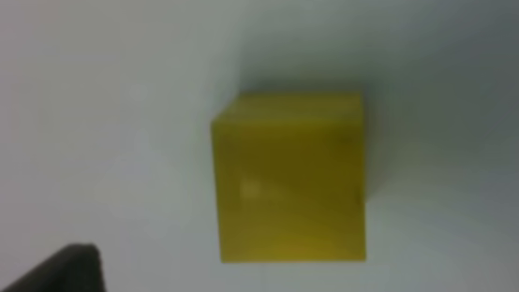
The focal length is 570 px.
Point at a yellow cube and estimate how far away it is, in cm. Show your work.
Position in the image: (291, 179)
Edge pixels: (215, 178), (364, 176)
Span in pixels = √((364 - 215)² + (178 - 176)²) = 149 px
True span ≈ 3.8 cm
Distance from the camera = focal length × true span / span in pixels = 570 × 3.8 / 149 = 14.5 cm
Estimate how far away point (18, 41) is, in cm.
17.2
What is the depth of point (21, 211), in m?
0.182
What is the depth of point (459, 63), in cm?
16.5
